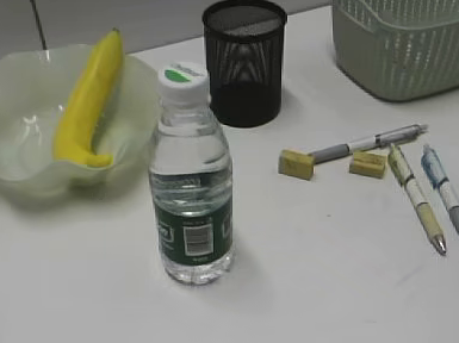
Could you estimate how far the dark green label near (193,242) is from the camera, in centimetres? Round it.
42 cm

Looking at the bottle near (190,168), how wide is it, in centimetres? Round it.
6 cm

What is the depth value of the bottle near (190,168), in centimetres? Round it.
38 cm

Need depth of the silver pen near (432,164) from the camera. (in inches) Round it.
21 in

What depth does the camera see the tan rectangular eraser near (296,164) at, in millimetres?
537 mm

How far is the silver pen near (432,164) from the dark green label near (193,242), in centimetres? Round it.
26 cm

